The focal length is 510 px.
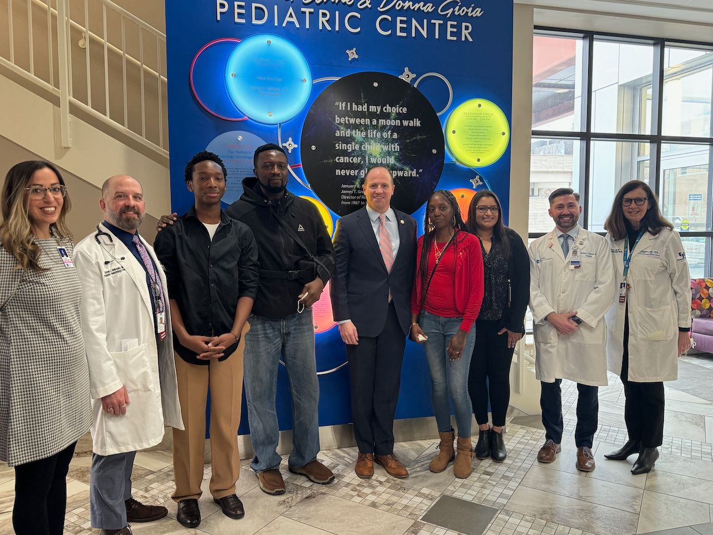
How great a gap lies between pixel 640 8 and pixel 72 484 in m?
6.31

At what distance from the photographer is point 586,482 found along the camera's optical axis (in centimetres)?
287

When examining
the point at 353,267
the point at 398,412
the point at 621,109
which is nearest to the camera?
the point at 353,267

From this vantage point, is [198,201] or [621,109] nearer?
[198,201]

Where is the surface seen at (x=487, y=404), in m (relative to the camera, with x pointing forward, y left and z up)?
(3.20, -0.83, -0.86)

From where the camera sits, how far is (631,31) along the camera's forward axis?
579 cm

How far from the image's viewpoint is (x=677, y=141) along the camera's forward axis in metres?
6.43

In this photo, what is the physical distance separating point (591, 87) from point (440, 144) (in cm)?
368

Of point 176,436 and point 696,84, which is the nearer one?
point 176,436

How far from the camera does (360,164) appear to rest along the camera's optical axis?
10.8 feet

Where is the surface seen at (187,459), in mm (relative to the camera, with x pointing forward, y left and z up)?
(2451, 815, -928)

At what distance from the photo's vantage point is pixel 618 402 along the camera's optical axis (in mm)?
4367

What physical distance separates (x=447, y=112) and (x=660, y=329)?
6.14 feet

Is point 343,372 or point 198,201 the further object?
point 343,372

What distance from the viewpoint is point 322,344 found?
130 inches

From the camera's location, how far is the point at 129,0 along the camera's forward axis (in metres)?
4.41

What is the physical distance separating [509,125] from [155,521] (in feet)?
10.5

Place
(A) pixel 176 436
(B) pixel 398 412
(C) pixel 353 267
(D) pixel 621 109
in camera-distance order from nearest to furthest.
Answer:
(A) pixel 176 436, (C) pixel 353 267, (B) pixel 398 412, (D) pixel 621 109

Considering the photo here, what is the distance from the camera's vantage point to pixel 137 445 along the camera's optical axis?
207 centimetres

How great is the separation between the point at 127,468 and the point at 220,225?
1203 millimetres

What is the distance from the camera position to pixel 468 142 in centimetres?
345

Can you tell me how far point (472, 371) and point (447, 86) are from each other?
1878 millimetres

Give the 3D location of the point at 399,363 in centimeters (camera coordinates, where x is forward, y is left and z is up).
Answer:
(300, -26, -56)
